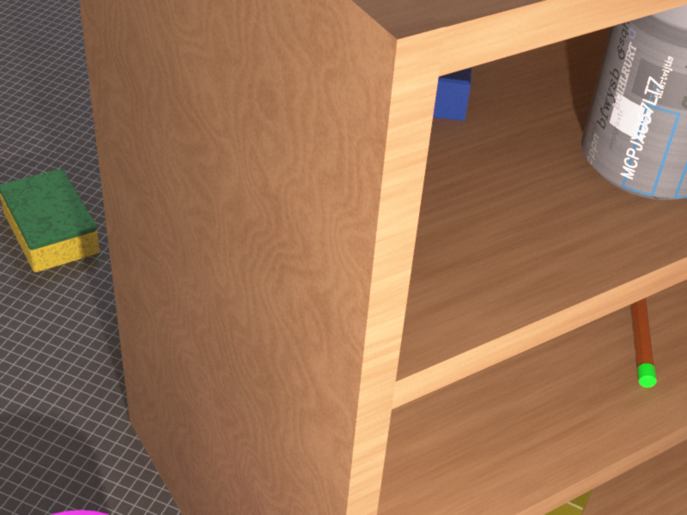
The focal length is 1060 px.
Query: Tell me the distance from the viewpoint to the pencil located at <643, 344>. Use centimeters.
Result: 59.1
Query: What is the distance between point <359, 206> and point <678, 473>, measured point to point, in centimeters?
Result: 47.8
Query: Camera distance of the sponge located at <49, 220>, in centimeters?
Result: 84.6
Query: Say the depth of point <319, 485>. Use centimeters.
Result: 43.7
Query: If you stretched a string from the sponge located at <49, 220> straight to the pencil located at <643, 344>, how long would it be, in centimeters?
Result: 48.4
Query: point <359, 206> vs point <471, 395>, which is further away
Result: point <471, 395>
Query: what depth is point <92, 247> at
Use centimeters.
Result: 85.6
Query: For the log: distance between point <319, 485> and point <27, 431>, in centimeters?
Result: 35.9
